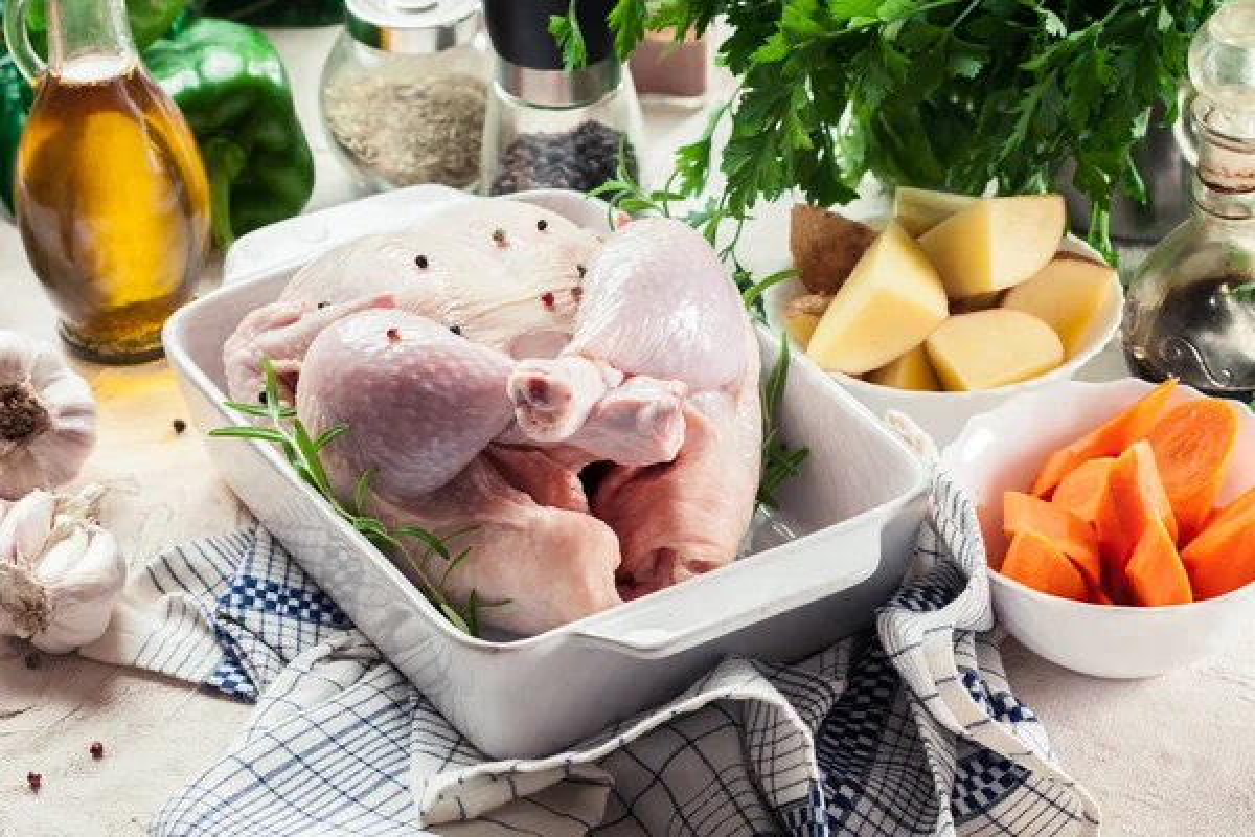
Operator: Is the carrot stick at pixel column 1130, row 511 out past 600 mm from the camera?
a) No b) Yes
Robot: b
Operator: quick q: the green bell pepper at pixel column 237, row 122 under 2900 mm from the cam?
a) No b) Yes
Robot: b
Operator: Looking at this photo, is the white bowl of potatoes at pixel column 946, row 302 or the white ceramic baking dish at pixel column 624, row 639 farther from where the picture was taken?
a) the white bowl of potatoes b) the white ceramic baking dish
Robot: a
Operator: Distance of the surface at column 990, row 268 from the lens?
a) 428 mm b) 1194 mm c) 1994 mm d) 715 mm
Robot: b
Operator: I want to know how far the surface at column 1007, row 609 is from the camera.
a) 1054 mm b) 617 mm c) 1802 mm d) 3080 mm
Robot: a
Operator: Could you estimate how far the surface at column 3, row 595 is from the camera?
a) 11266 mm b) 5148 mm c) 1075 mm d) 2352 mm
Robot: c
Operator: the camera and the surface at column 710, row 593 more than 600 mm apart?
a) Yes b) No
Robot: a
